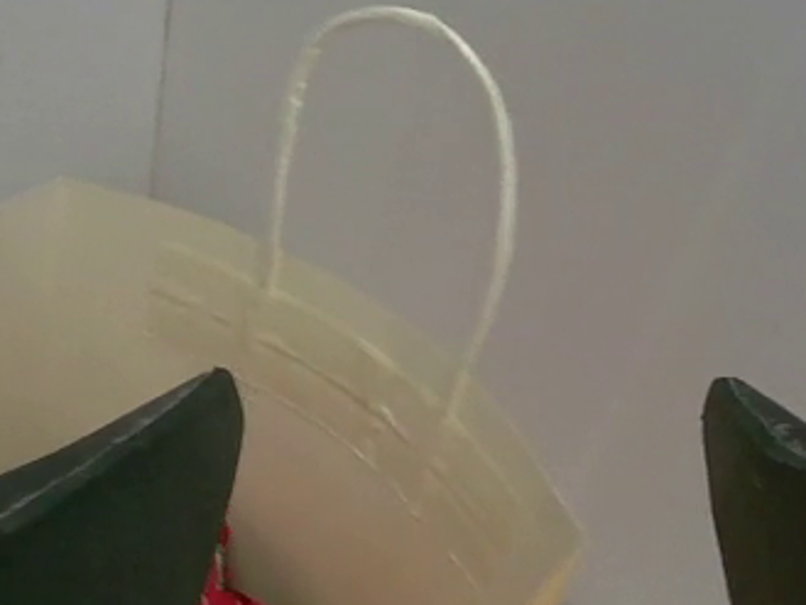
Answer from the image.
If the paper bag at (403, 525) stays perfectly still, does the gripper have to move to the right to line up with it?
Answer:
no
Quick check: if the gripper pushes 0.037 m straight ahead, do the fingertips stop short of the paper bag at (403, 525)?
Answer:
yes
